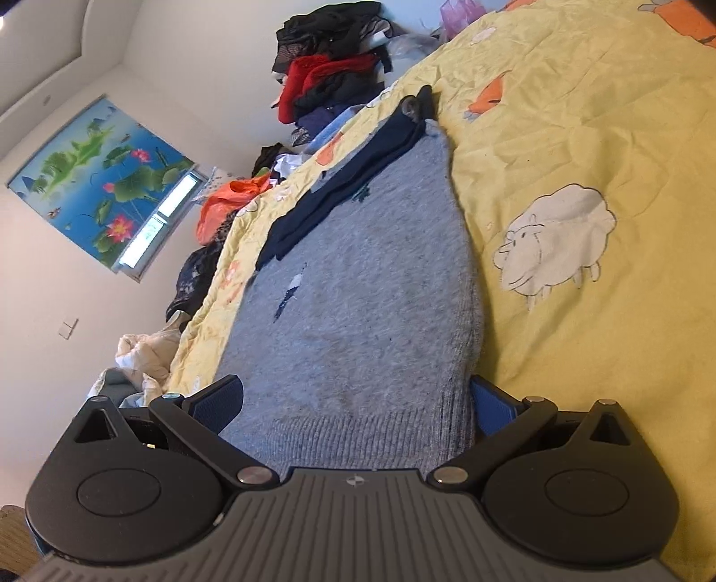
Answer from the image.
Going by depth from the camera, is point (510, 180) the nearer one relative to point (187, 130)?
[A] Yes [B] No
A

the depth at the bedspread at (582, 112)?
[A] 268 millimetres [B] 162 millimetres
B

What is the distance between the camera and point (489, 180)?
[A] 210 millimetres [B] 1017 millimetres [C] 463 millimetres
A

